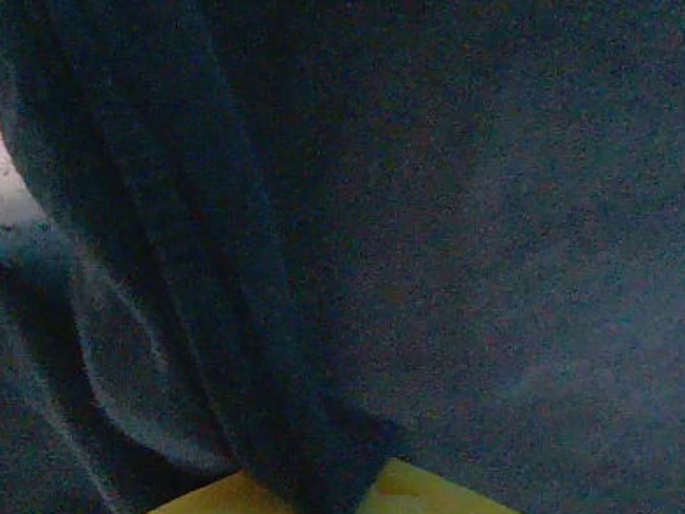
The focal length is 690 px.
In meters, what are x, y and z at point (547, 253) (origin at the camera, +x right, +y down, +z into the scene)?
(0.073, -0.001, 0.246)

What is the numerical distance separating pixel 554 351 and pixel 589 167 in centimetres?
8.0

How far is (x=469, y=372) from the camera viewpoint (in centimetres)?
26.2

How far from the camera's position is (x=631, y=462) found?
33.1 centimetres

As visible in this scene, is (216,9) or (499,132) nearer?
(216,9)

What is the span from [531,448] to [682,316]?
0.09 metres

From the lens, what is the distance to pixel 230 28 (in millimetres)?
176

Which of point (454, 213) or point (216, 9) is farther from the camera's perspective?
point (454, 213)

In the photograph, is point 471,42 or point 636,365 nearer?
point 471,42

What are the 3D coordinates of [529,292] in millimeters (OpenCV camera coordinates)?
(68, 13, 252)

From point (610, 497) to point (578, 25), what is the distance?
236 millimetres

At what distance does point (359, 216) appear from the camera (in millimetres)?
215

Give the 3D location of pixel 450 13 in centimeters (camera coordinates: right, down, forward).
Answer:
(3.0, -6.9, 19.1)

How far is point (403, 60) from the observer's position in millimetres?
194

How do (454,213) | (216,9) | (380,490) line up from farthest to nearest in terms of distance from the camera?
(454,213) > (216,9) > (380,490)

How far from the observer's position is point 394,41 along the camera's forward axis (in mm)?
191

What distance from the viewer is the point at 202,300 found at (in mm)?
91

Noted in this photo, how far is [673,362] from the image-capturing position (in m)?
0.31

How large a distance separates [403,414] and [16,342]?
0.475 ft

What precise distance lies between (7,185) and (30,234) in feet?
0.04

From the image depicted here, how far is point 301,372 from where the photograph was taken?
0.09 meters

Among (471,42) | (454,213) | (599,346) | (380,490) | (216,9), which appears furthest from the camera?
(599,346)
